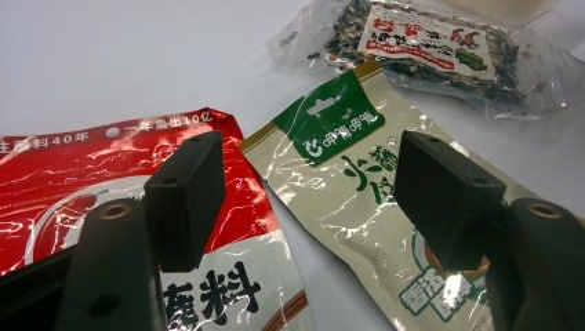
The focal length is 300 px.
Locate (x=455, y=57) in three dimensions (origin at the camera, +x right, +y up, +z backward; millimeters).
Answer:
(147, 98, -267)

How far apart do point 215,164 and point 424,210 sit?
6.9 centimetres

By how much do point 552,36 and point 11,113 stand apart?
0.525m

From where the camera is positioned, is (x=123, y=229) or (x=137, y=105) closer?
(x=123, y=229)

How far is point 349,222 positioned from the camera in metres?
0.172

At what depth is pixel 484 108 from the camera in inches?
9.19

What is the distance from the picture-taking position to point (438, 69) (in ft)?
0.829

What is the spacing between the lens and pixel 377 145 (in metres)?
0.208

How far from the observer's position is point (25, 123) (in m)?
0.199

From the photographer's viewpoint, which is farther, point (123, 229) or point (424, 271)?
point (424, 271)

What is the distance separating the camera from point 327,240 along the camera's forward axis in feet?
0.541

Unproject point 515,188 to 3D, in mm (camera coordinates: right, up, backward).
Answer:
(149, -15, -198)

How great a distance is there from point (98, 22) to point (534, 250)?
359 mm

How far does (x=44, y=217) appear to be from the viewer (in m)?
0.153

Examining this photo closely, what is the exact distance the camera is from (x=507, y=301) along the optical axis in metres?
0.065

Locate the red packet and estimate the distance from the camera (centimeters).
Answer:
[83, 168], 17.0 centimeters

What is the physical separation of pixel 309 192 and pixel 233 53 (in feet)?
0.528

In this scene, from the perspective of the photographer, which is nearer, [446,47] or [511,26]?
[446,47]
